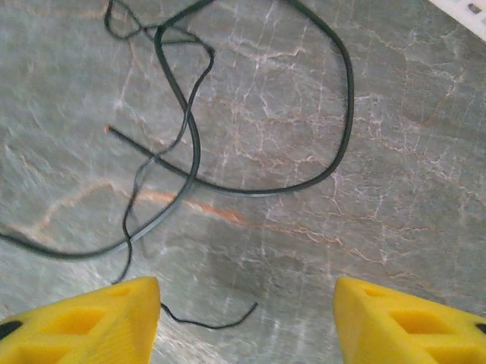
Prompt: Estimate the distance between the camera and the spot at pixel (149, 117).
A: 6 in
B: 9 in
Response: A

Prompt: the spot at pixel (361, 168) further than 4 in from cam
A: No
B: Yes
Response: B

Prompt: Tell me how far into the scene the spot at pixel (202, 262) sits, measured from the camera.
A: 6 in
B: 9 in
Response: A

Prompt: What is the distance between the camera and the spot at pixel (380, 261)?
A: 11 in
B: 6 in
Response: B

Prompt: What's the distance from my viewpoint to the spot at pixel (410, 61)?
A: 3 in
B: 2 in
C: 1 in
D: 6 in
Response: D

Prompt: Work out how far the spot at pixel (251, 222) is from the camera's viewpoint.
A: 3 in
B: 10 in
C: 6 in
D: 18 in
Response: C

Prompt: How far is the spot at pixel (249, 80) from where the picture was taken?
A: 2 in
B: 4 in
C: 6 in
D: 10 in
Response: C

